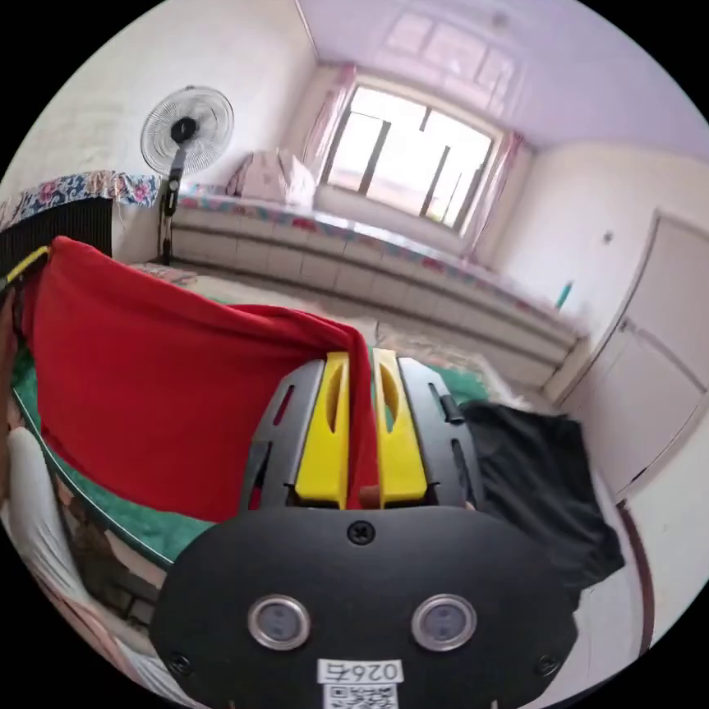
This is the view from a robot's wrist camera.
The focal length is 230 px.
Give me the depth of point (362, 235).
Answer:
The camera is 145.2 cm from point (362, 235).
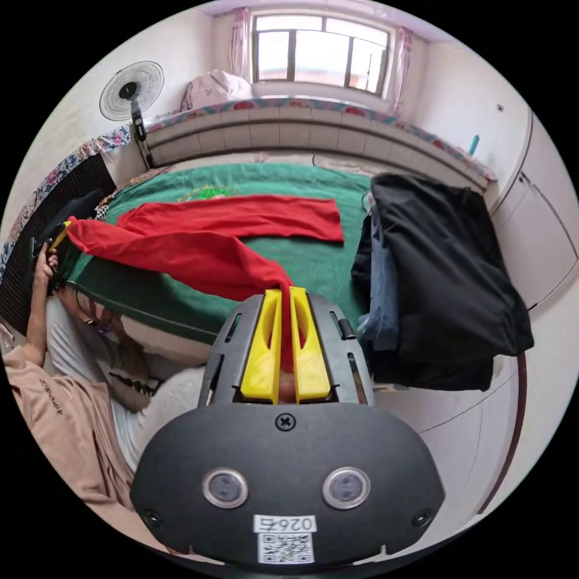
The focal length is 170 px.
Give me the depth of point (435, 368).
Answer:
The camera is 20.9 cm from point (435, 368).
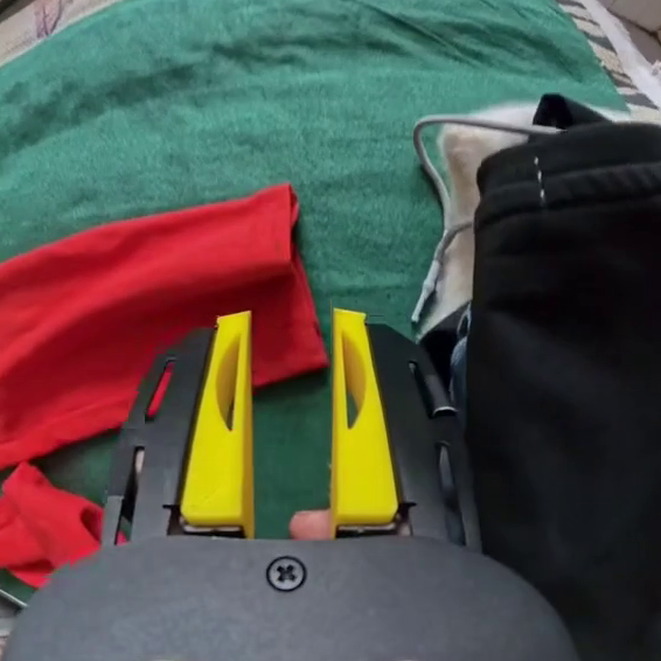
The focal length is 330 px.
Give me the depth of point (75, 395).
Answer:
The camera is 24.7 cm from point (75, 395).
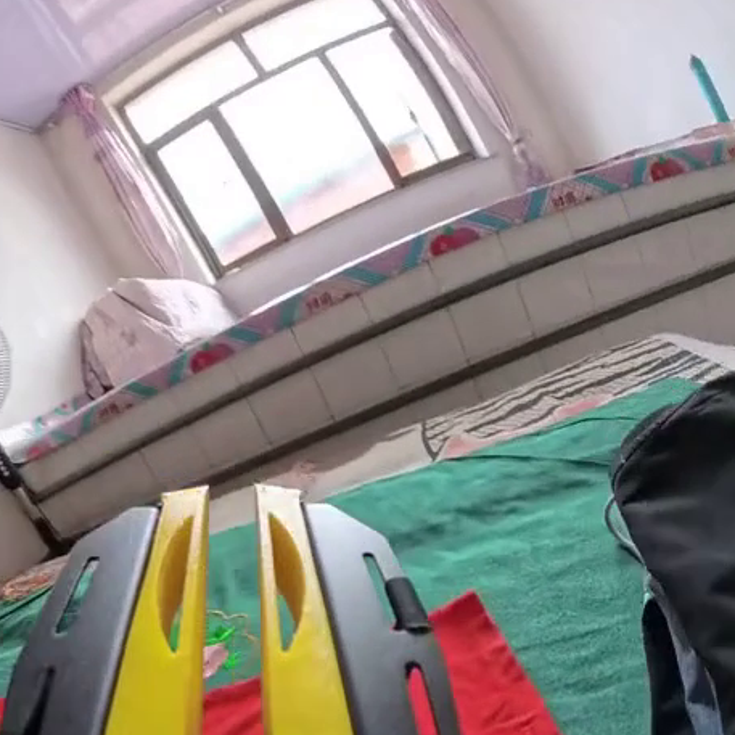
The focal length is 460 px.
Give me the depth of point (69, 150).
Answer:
The camera is 343.4 cm from point (69, 150).
